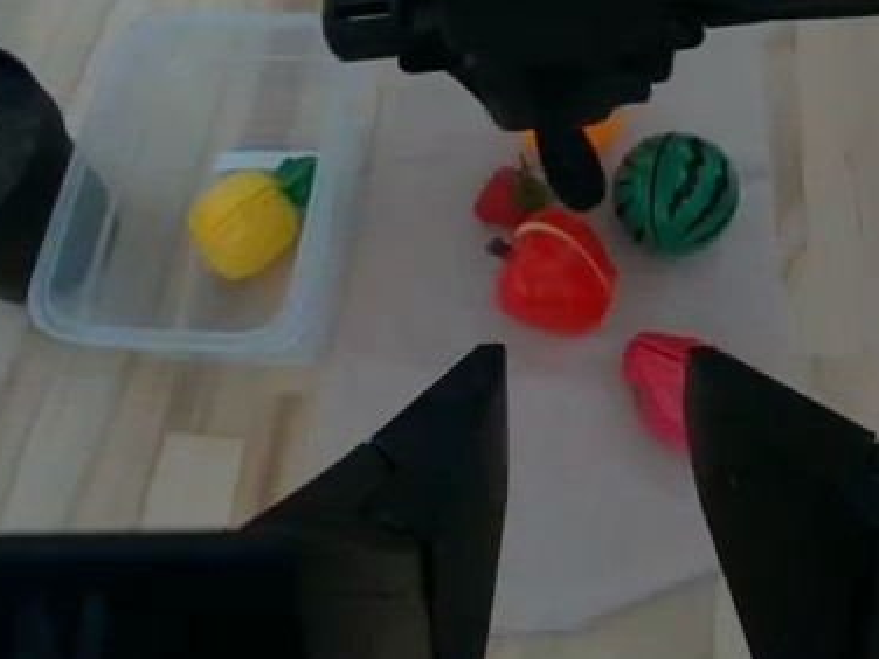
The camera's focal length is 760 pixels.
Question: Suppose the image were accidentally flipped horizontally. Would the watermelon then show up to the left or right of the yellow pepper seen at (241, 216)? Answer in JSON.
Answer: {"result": "left"}

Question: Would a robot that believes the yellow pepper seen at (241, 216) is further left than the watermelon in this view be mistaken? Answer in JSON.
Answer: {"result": "no"}

